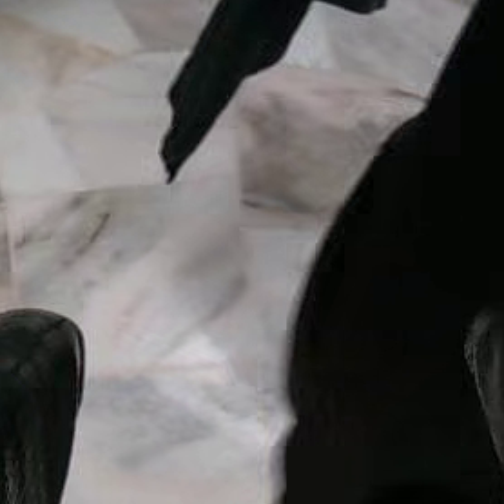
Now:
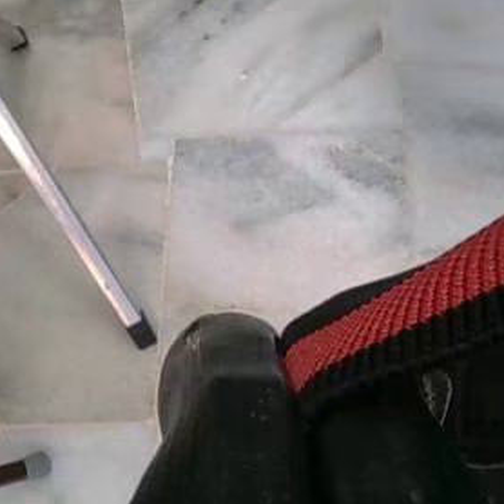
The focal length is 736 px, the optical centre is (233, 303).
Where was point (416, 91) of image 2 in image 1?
[279, 328]
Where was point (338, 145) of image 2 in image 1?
[213, 380]
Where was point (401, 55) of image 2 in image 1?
[264, 296]
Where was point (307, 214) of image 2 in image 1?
[187, 447]
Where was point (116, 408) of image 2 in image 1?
out of view
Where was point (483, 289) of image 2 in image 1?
on the gripper
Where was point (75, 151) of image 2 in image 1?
out of view
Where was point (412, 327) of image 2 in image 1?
on the gripper
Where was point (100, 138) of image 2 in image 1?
out of view
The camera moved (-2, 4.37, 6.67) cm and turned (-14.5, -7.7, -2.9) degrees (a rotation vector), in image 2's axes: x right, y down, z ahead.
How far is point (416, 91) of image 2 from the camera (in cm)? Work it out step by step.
Match in image 1: (279, 328)
Lens distortion: small
Corrected for the turn = (279, 328) rotated by (14.5, 7.7, 2.9) degrees = (386, 143)
Shift in y = 143 - 91 = 52 px
Pixels from centre = 143 - 303 = -160 px
Depth = (focal length * move down - pixels from centre * move ahead) / shift = (736 * 4.37 - (-160) * 6.67) / 52 = (3216.32 - (-1067.2)) / 52 = 4283.52 / 52 = 82.4 cm
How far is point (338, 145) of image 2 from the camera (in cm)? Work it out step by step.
Match in image 1: (213, 380)
Lens distortion: small
Corrected for the turn = (213, 380) rotated by (14.5, 7.7, 2.9) degrees = (314, 194)
Shift in y = 194 - 145 = 49 px
Pixels from centre = 194 - 303 = -109 px
Depth = (focal length * move down - pixels from centre * move ahead) / shift = (736 * 4.37 - (-109) * 6.67) / 49 = (3216.32 - (-727.03)) / 49 = 3943.35 / 49 = 80.5 cm
